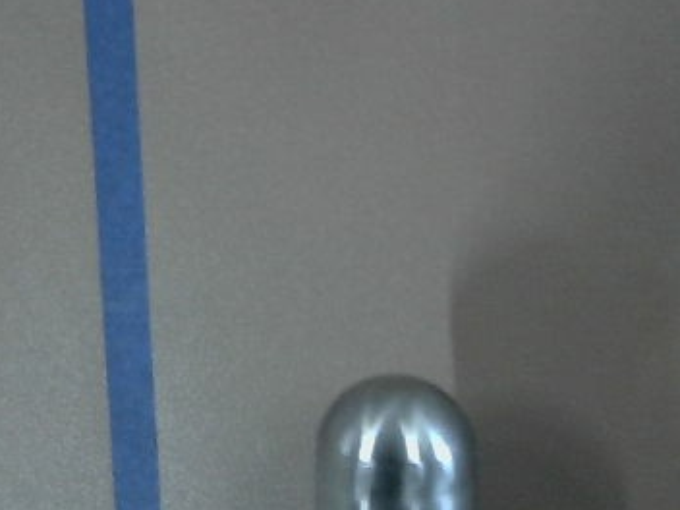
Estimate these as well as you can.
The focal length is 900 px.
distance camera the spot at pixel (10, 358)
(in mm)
roughly 183 mm
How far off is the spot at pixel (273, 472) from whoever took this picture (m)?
roughly 0.176 m
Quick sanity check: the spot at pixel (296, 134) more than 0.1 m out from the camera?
yes
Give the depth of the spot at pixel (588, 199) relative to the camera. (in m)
roughly 0.151 m
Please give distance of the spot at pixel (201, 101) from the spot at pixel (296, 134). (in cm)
roughly 1.9 cm
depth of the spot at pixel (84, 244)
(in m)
roughly 0.174 m
